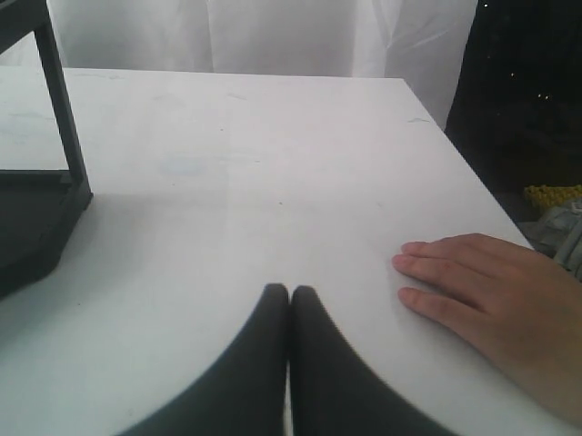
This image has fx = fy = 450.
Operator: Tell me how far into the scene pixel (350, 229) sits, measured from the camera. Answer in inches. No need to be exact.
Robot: 16in.
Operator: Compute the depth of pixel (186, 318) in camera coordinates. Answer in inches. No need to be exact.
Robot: 13in.
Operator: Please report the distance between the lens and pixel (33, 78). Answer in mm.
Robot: 670mm.
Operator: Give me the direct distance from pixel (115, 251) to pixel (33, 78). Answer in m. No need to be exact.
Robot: 0.44m.
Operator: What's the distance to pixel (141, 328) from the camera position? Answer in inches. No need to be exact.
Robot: 12in.
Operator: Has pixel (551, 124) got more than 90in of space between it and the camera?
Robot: No.
